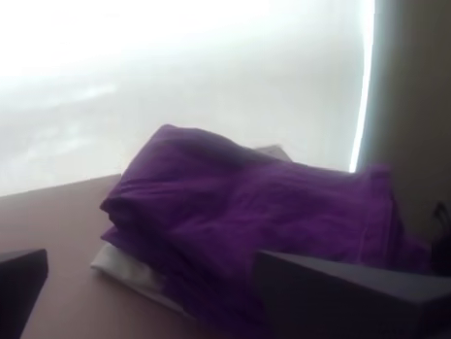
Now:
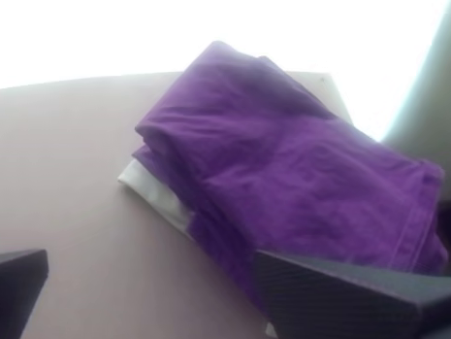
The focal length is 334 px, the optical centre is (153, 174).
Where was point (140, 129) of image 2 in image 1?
[104, 205]
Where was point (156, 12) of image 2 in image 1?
[112, 121]
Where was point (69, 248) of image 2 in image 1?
[48, 332]
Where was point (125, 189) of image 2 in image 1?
[99, 274]
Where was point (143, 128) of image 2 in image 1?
[106, 203]
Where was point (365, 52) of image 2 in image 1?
[309, 123]
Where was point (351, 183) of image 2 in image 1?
[305, 203]
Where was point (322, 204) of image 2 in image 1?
[282, 227]
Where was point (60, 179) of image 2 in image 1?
hidden
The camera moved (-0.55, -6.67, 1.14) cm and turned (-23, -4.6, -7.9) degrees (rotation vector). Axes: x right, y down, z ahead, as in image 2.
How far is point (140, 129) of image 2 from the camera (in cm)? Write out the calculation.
Same point in image 1: (104, 205)
Lens distortion: small
Without the rotation = (104, 205) rotated by (23, 4.6, 7.9) degrees = (135, 63)
Disparity in y = 63 - 129 = -66 px
Pixels from centre = 63 - 174 = -111 px
Depth = (focal length * move down - pixels from centre * move ahead) / disparity = (334 * (-6.67) - (-111) * 1.14) / (-66) = (-2227.78 - (-126.54)) / (-66) = -2101.24 / (-66) = 31.8 cm
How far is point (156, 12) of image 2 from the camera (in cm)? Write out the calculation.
Same point in image 1: (112, 121)
Lens distortion: too large to triangulate
Depth by eye ~ 55.8 cm
